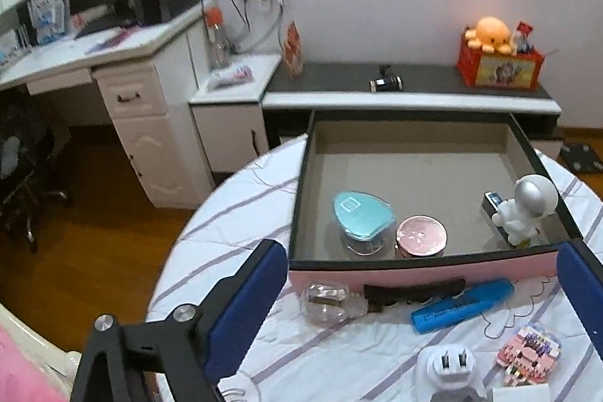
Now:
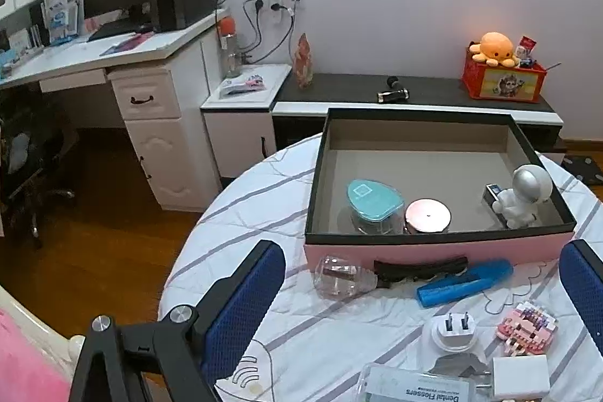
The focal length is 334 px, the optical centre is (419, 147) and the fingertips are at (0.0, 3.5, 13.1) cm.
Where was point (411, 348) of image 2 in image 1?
[405, 378]
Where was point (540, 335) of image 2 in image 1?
[542, 362]
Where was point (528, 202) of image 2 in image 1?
[532, 217]
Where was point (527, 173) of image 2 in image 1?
[530, 185]
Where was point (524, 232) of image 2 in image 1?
[527, 250]
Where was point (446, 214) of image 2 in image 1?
[442, 232]
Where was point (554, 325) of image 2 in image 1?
[557, 351]
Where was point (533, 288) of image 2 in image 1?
[535, 308]
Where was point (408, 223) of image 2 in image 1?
[401, 245]
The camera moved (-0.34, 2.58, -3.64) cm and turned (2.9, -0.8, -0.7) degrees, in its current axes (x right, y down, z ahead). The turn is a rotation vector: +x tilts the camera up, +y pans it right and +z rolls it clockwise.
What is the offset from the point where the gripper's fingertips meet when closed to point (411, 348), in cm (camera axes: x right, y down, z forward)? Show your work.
Match in image 1: (405, 378)
Lens distortion: too large to triangulate
Depth ≈ 25.3 cm
Right of the camera ≈ -0.7 cm
Down from the camera ≈ 17.5 cm
From the fingertips = (right, down, depth) − fingertips = (-0.7, 17.5, 25.3) − (0.0, 3.5, 13.1) = (-0.7, 14.0, 12.2) cm
Between the fingers? no
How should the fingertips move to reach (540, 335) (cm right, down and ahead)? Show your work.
Match in image 1: (542, 362)
Lens distortion: too large to triangulate
Depth ≈ 24.9 cm
Right of the camera ≈ 10.8 cm
Down from the camera ≈ 16.8 cm
From the fingertips = (right, down, depth) − fingertips = (10.8, 16.8, 24.9) − (0.0, 3.5, 13.1) = (10.8, 13.3, 11.8) cm
Between the fingers? no
